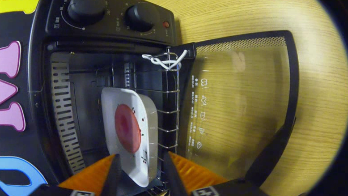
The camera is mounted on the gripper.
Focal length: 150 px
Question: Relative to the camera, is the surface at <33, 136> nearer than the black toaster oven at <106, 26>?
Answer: nope

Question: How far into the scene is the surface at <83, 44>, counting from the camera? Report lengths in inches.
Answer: about 4.1 in

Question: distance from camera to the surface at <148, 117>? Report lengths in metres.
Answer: about 0.139 m

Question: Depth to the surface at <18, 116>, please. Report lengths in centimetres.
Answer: about 26.9 cm

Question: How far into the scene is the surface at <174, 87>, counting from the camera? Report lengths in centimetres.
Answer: about 16.9 cm

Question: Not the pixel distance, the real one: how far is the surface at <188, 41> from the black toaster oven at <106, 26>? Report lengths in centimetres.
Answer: about 12.4 cm

